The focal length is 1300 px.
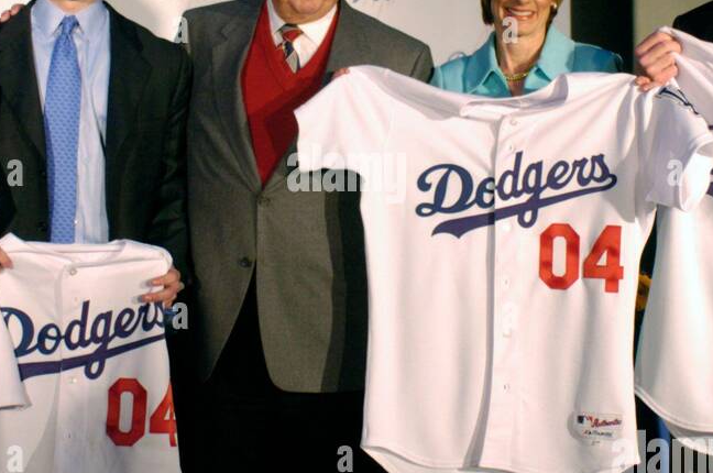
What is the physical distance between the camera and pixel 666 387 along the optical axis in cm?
332

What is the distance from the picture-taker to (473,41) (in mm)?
5360

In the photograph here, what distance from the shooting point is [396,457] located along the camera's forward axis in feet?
10.8

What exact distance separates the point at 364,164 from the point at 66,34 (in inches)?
34.6

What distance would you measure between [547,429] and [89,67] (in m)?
1.52

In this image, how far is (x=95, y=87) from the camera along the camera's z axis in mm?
3439

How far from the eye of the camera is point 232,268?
3385 mm

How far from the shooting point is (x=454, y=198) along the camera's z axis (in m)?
3.30

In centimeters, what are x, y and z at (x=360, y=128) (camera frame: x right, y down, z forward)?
(1, -27, 327)

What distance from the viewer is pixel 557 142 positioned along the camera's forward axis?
10.7 feet

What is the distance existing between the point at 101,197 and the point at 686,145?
1510 mm

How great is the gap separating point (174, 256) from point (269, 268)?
283mm

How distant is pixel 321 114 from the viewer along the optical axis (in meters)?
3.24

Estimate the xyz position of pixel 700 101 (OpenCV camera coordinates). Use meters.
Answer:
(0.88, -0.34, 3.32)

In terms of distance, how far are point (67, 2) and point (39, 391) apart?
3.38 feet

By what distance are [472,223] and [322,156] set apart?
1.37 ft

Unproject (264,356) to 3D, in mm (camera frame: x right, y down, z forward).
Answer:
(-239, 313, 3376)

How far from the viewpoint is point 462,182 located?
130 inches
